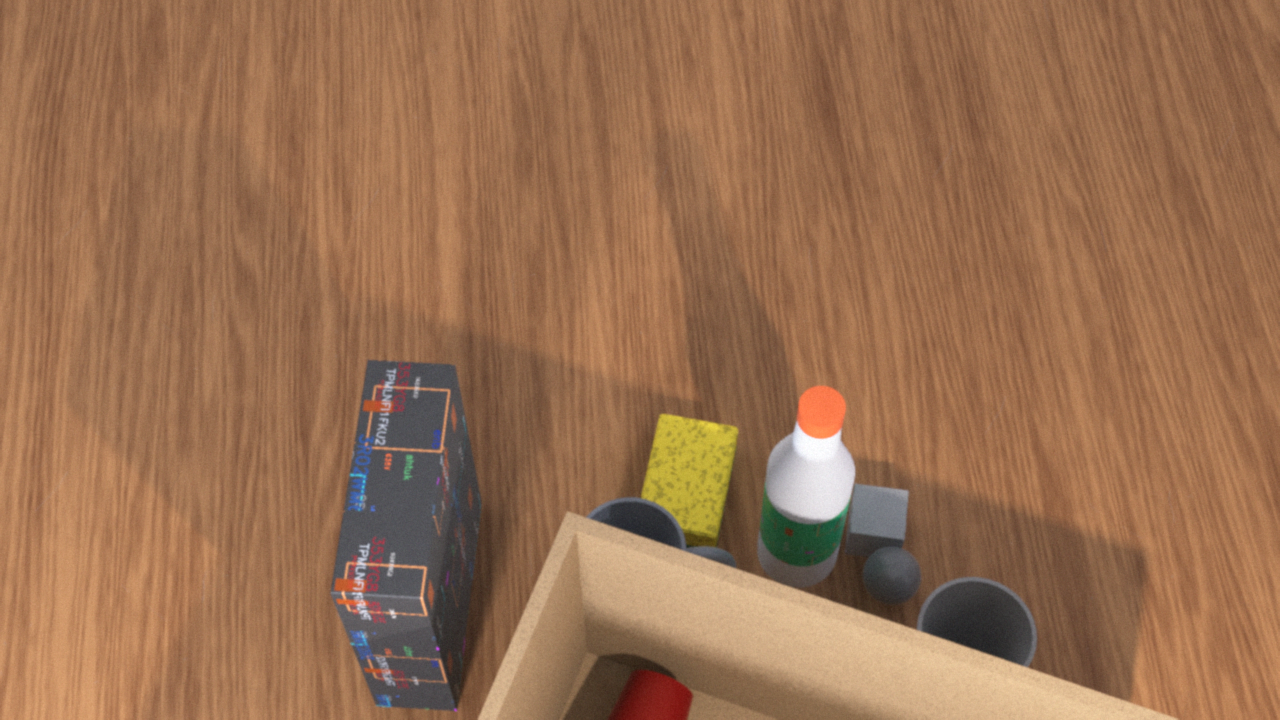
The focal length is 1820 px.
Where along the depth axis is the bottle @ (807, 494), counting from the camera?
A. 196 cm
B. 314 cm
C. 122 cm
D. 76 cm
Answer: C.
Tell me how far it is between the sponge @ (691, 474) and point (962, 716).
A. 30 cm
B. 55 cm
Answer: A.
I'd like the distance from the camera to point (8, 586).
A. 519 cm
B. 69 cm
C. 136 cm
D. 265 cm
Answer: C.
Find the real distance, not the image one, between the bottle @ (807, 494) and the ball @ (892, 576).
A. 6 cm
B. 61 cm
C. 28 cm
D. 13 cm
Answer: D.
Distance of the cube @ (876, 519) from the lens?
A. 70 cm
B. 256 cm
C. 491 cm
D. 134 cm
Answer: D.
Need depth of the ball @ (892, 576) from the camera.
A. 131 cm
B. 65 cm
Answer: A.
Give the depth of the sponge @ (691, 474) relative to the camera.
A. 69 cm
B. 136 cm
Answer: B.
